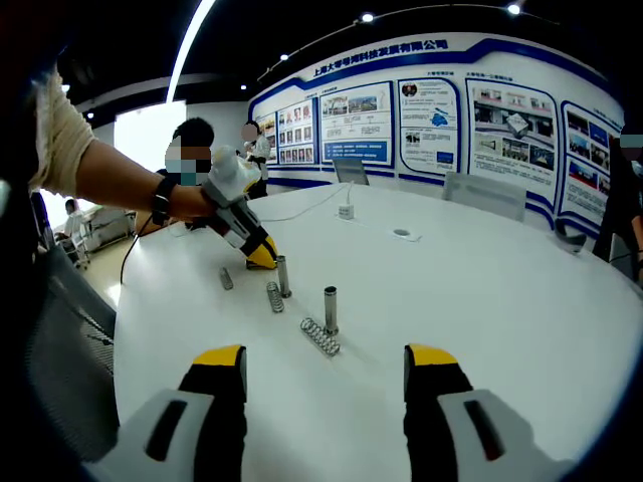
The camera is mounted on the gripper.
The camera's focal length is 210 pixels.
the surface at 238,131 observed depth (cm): 391.0
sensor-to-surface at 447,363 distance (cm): 7.4
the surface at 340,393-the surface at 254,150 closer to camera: surface at 340,393
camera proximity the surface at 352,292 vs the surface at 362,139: surface at 352,292
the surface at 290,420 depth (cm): 12.4
